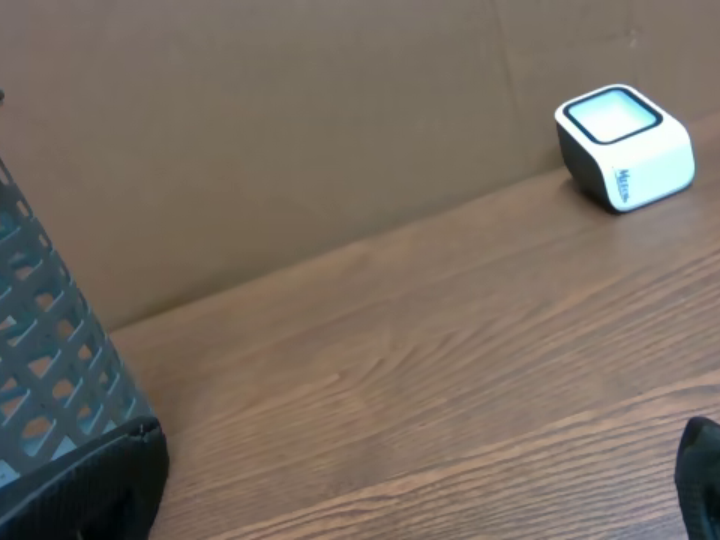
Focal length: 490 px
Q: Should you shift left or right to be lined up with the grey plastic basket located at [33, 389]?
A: Left
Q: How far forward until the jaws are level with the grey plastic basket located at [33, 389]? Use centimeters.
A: About 13.4 cm
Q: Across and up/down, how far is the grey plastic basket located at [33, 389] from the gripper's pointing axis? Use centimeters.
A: 20.5 cm left, 9.9 cm down
